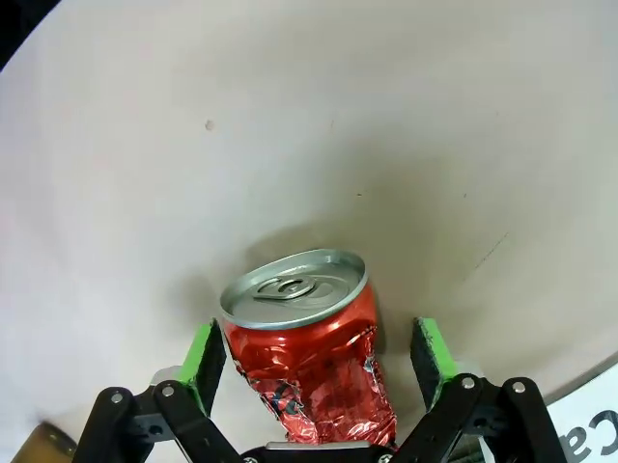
### camera to the red can @ (308, 340) distance pls
(in meters) Roughly is fine. Number only.
0.10

### camera to point (146, 355) distance pls
(in meters) Roughly is fine. Number only.
0.17

### camera to point (286, 187) distance pls
(in meters) Roughly is fine. Number only.
0.13

### camera to point (150, 119) distance pls
(in meters) Roughly is fine. Number only.
0.13

